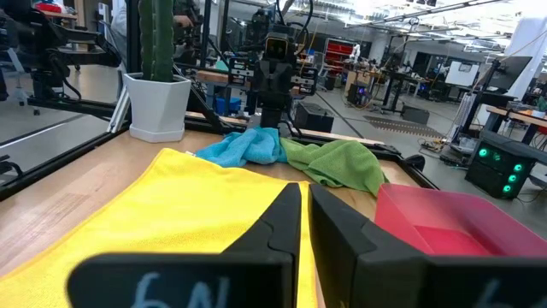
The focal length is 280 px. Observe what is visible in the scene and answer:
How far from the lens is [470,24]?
188.99 inches

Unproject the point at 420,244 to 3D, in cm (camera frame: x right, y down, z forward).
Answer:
(17.7, 10.7, 33.0)

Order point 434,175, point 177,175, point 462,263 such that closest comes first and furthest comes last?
point 462,263, point 177,175, point 434,175

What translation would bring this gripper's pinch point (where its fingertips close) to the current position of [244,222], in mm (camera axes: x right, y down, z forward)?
(-52, 78, 288)

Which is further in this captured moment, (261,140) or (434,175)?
(434,175)

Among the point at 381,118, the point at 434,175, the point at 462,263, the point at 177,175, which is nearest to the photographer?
the point at 462,263

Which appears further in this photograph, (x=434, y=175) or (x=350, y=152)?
(x=434, y=175)

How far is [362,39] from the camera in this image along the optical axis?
5.274m

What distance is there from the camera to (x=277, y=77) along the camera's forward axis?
0.540m

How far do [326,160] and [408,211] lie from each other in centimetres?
17.6

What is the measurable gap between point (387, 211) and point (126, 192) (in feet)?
1.308

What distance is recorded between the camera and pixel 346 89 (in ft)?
17.770

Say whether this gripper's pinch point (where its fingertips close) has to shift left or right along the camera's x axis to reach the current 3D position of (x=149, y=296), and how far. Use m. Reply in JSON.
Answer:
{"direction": "left", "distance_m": 0.027}

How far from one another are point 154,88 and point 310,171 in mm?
370

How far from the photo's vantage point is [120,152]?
55.5 centimetres

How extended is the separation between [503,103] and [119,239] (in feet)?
15.519

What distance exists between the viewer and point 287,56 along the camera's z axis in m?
0.582

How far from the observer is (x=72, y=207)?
0.372 meters

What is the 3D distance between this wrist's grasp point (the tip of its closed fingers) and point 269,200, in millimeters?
368

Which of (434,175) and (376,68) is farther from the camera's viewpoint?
(376,68)

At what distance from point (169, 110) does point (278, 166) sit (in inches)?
10.64

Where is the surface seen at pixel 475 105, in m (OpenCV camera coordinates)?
(2.951, -0.712, 3.998)

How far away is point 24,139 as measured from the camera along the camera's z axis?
2459 millimetres

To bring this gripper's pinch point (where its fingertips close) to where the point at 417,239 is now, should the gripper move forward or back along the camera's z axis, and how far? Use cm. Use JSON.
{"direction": "forward", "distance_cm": 22.8}

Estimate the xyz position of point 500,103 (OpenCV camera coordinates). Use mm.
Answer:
(3056, -692, 3686)

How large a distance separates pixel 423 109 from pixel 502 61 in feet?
4.891

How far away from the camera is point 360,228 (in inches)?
2.76
